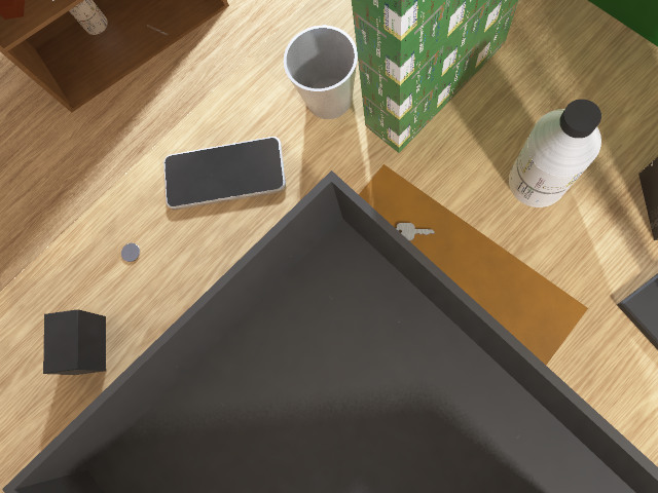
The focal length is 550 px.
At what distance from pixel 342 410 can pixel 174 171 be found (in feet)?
1.107

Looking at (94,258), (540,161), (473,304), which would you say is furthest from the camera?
(94,258)

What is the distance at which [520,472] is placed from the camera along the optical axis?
53.7 cm

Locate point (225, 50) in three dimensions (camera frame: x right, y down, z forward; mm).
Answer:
(-277, -525, 1480)

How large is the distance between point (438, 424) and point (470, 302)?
16.0 centimetres

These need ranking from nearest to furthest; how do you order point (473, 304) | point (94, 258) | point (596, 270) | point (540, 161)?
point (473, 304) → point (540, 161) → point (596, 270) → point (94, 258)

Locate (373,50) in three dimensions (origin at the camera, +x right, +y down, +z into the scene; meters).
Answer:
(0.039, -0.170, 0.479)

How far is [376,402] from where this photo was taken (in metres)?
0.569

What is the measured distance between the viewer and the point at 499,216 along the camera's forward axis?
1.986ft

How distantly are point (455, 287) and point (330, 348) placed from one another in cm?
17.4

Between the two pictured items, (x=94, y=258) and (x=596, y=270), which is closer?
(x=596, y=270)

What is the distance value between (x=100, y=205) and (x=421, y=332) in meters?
0.406

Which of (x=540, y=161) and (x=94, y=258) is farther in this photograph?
(x=94, y=258)

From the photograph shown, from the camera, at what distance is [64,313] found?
1.880ft

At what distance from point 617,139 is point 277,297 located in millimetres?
416

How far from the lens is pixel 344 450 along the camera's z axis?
561 mm

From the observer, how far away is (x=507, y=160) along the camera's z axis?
24.41 inches

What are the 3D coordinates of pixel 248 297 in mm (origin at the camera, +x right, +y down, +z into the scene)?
(-84, 53, 572)

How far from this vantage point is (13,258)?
4.591ft

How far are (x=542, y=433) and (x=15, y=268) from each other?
1.317 m

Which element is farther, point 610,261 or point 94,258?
point 94,258

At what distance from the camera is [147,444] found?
585 millimetres

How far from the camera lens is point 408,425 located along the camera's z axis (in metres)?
0.560
